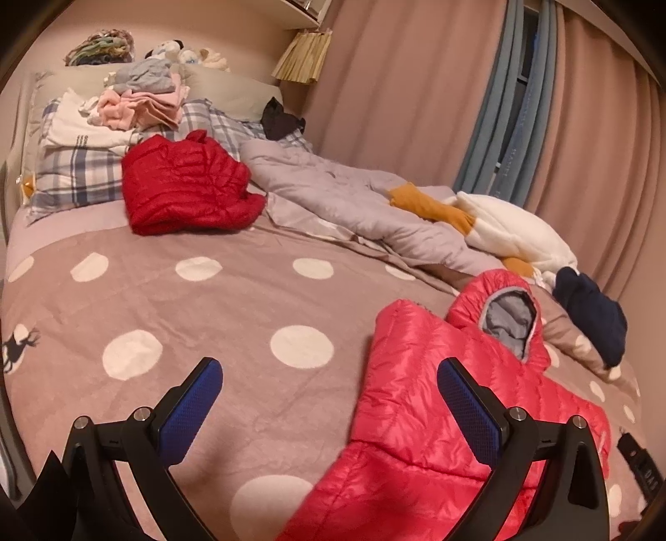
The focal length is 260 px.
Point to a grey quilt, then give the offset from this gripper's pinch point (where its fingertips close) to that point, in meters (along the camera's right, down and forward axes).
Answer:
(354, 212), offset (0.054, -0.214, 0.480)

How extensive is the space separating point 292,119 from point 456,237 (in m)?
0.99

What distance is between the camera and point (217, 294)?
292 millimetres

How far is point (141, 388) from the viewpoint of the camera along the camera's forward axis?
0.16 meters

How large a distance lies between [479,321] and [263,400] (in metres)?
0.34

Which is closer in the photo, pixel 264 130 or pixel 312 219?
pixel 312 219

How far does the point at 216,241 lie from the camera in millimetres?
397

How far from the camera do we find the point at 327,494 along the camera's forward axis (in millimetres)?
124

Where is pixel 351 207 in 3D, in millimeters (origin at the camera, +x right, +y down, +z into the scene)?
(48, -198, 627)

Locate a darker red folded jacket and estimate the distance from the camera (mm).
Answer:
[183, 182], 391 mm

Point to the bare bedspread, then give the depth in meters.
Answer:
(208, 300), 0.276 meters

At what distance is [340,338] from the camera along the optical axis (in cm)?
29.1

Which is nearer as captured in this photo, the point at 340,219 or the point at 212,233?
the point at 212,233

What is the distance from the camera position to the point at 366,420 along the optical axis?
0.563 feet

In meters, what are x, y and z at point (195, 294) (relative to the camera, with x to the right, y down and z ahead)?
(-0.165, 0.010, 0.277)

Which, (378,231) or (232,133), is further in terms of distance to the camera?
(232,133)

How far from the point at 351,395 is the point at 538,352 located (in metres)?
0.33

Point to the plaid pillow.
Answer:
(70, 174)

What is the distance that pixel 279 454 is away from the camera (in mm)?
157

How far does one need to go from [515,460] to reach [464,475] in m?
0.14

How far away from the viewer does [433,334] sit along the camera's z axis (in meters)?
0.22
